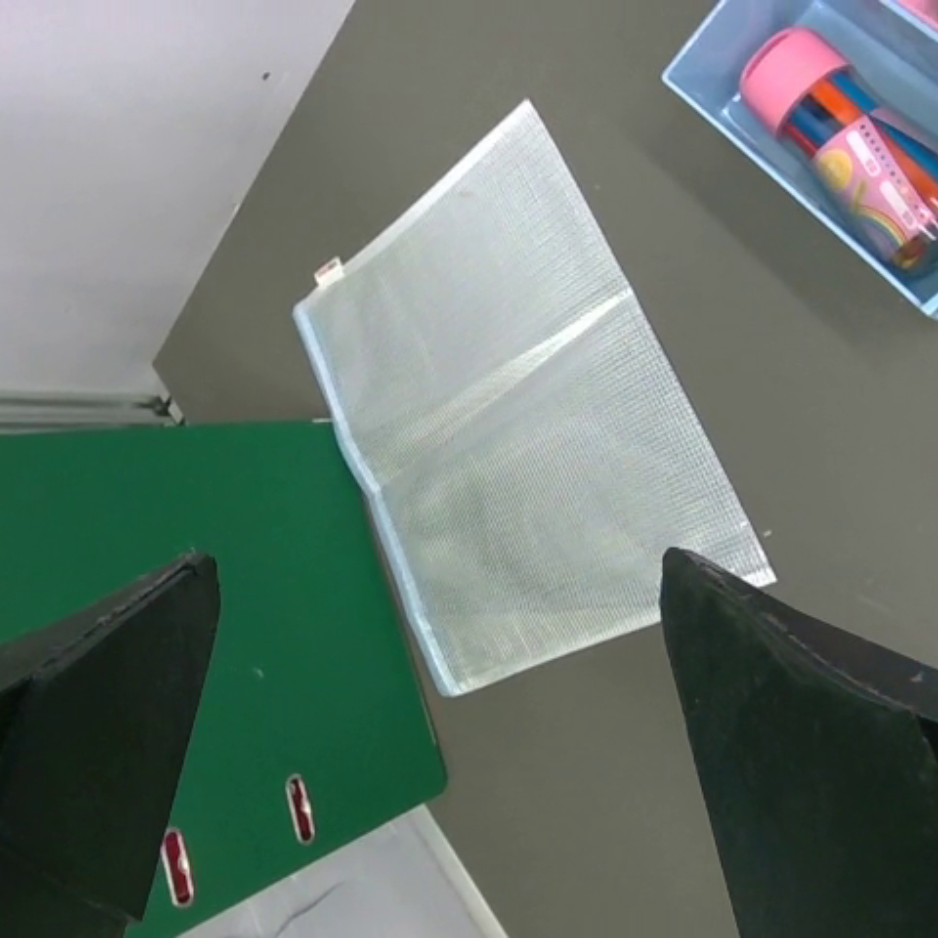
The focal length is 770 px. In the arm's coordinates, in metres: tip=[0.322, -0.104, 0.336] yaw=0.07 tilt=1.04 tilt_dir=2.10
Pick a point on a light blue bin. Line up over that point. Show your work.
Light blue bin: pixel (917, 69)
Going straight down, the gripper lands at: (804, 510)
Error right in the image ≈ 0.055 m
Error up in the image ≈ 0.204 m
Image right, in the arm's axes = (cos(yaw), sin(yaw)) = (cos(0.07), sin(0.07)) = (0.998, 0.070)
Image up, in the arm's axes = (-sin(yaw), cos(yaw)) = (-0.070, 0.998)
Move = error right × image right + error up × image up = 0.055 × (0.998, 0.070) + 0.204 × (-0.070, 0.998) = (0.041, 0.207) m
Goal = tip + move = (0.322, -0.104) + (0.041, 0.207) = (0.363, 0.103) m
Distance to move = √(0.041² + 0.207²) = 0.211 m
Already lined up (within 0.02 m)? 0.211 ≥ 0.02, so no
